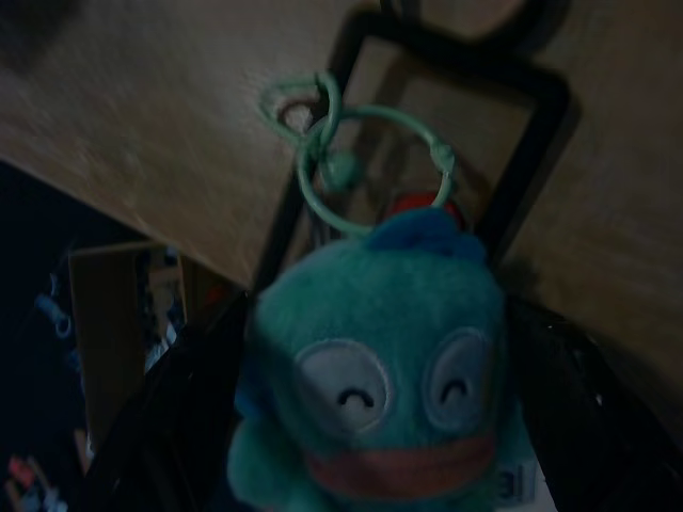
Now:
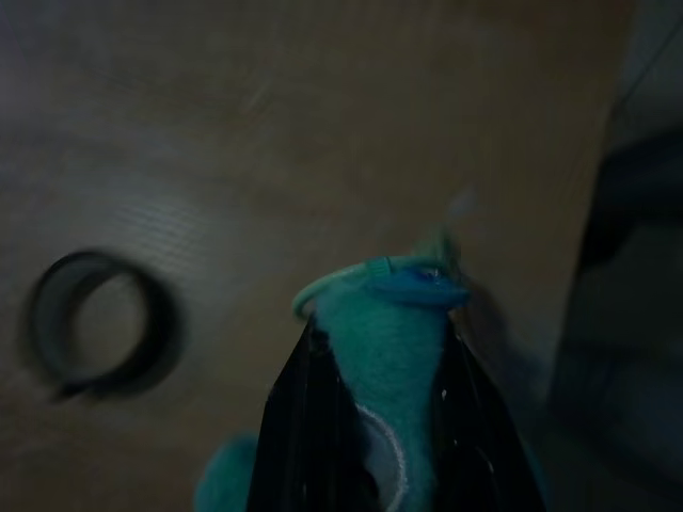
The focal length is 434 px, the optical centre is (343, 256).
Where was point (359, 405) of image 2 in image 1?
moved
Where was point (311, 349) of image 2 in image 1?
on the gripper
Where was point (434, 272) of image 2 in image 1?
on the gripper
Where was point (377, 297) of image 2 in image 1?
moved
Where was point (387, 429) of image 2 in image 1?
moved
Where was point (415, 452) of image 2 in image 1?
moved
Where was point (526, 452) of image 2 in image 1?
on the gripper
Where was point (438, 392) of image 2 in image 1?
on the gripper
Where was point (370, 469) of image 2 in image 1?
moved
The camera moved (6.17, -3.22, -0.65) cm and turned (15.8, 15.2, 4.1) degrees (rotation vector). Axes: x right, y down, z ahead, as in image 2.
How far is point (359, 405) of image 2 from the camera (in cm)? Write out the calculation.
Same point in image 1: it moved, so can't triangulate
Depth ~ 7.5 cm
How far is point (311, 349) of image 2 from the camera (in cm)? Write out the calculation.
Same point in image 1: it moves with the camera, so can't triangulate
Depth ~ 8.2 cm
